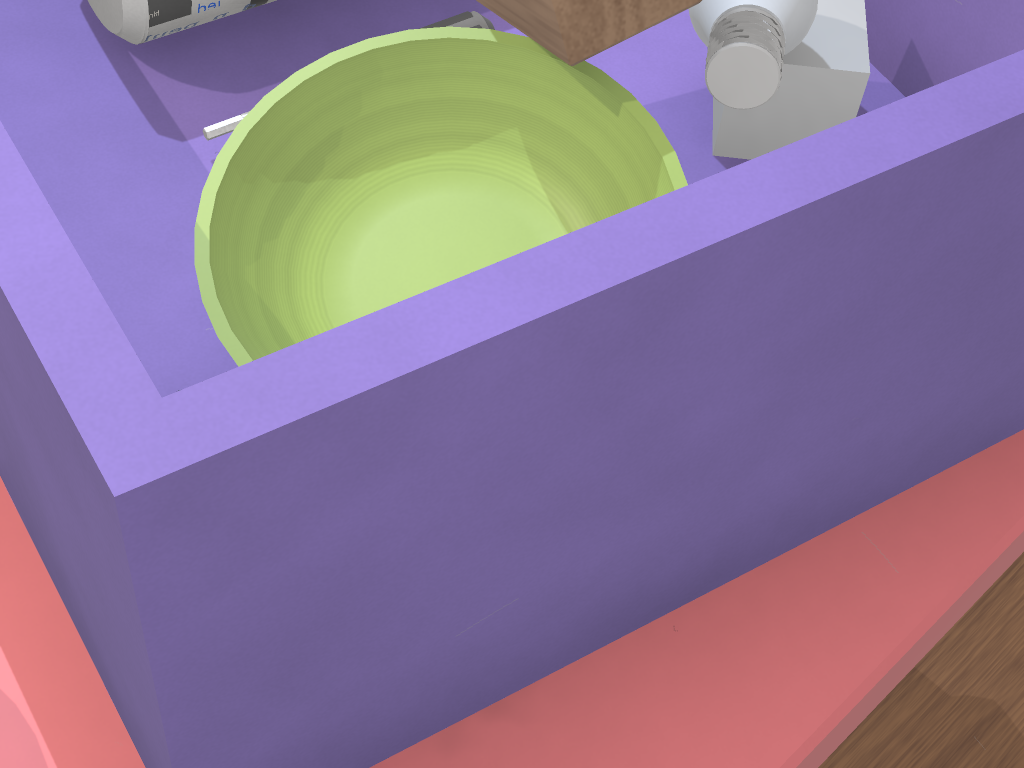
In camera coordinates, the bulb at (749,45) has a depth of 35 centimetres.
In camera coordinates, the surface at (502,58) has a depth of 36 centimetres.
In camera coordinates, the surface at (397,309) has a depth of 23 centimetres.
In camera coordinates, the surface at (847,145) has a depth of 25 centimetres.
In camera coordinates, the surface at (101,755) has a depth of 31 centimetres.
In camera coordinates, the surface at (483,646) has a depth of 30 centimetres.
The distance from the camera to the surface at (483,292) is 23 centimetres.
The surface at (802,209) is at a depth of 25 centimetres.
